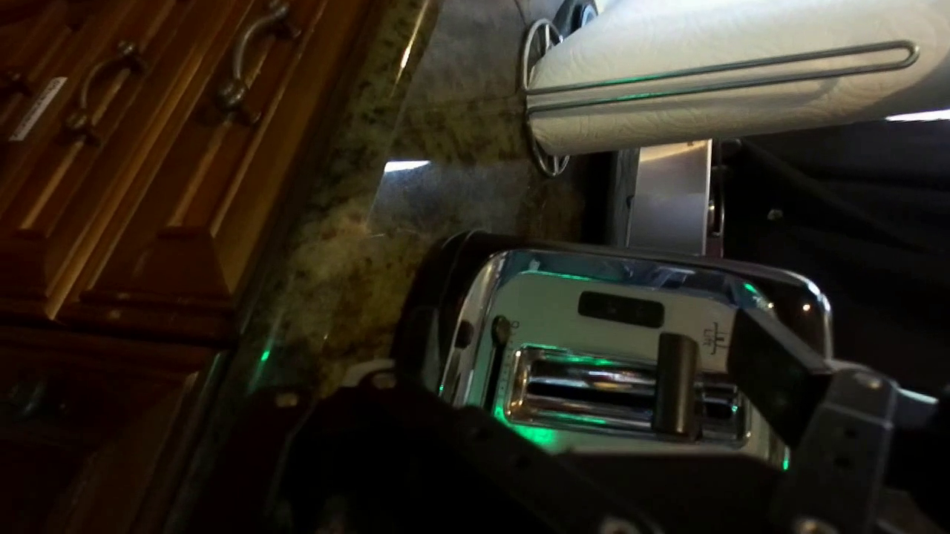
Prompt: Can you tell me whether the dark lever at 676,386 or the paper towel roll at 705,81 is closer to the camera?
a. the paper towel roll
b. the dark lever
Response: b

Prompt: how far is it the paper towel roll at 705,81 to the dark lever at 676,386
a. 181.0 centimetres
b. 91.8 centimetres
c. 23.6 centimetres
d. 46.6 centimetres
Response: c

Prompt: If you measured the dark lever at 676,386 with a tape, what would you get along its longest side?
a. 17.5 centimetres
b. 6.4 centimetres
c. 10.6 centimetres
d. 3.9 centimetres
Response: d

